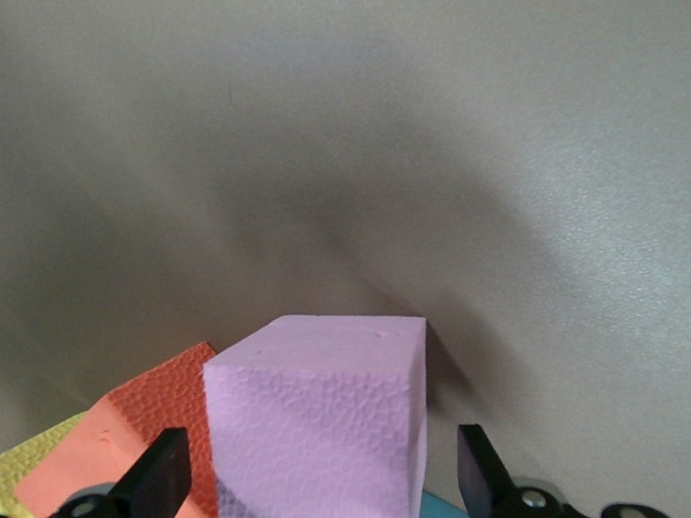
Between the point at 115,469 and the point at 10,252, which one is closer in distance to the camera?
the point at 115,469

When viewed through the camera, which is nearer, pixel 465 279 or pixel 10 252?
pixel 465 279

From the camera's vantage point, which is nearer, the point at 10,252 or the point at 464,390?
the point at 464,390

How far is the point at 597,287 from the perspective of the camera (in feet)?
0.515

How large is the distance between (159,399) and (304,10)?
15.5cm

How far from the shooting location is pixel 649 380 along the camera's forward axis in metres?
0.156

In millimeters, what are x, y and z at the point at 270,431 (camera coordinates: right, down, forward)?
(-21, 48, 125)

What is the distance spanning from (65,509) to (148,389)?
0.063 metres

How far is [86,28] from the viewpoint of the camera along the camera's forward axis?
0.202 metres

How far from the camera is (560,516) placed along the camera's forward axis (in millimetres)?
97

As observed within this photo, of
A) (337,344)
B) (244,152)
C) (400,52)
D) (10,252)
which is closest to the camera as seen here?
(337,344)

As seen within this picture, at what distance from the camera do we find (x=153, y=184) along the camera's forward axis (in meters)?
0.202

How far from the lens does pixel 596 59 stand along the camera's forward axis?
5.88 inches

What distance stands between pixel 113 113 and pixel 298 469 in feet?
0.560

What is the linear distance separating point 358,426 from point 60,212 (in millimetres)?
183

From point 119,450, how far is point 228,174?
11.0 cm

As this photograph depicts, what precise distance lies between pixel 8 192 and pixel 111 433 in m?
0.146

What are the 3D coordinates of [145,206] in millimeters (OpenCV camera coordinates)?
(-89, -23, 204)

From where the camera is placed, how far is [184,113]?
0.194 m

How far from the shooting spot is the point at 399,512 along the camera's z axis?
11.7 centimetres

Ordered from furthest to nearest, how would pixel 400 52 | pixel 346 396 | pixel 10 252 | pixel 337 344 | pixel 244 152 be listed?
pixel 10 252 → pixel 244 152 → pixel 400 52 → pixel 337 344 → pixel 346 396

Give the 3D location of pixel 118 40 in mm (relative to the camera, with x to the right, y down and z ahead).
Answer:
(-98, -94, 198)

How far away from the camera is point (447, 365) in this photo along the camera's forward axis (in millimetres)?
175
